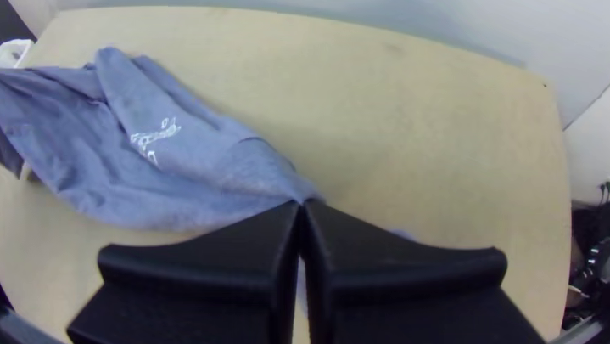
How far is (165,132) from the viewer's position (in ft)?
1.067

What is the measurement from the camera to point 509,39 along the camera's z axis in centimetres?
44.6

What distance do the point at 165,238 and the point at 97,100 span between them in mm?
249

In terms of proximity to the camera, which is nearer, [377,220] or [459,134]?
[377,220]

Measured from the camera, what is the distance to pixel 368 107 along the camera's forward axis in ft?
1.183

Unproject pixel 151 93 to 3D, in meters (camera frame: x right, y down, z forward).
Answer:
(-0.212, -0.101, 0.351)

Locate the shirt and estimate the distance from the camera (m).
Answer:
[152,156], 0.318 m

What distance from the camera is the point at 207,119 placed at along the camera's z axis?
346 millimetres

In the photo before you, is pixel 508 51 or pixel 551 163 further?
pixel 508 51

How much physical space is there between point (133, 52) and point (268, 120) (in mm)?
303

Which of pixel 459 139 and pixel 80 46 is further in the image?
pixel 80 46

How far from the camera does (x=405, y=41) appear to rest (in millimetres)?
400

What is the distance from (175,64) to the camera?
1.326 feet

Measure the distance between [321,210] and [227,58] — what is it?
38.3 cm

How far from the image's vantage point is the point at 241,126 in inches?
13.17

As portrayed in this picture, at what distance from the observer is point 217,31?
0.424 m

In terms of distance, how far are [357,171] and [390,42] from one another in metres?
0.219

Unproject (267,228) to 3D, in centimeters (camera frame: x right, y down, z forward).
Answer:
(-0.9, 1.4, 7.1)
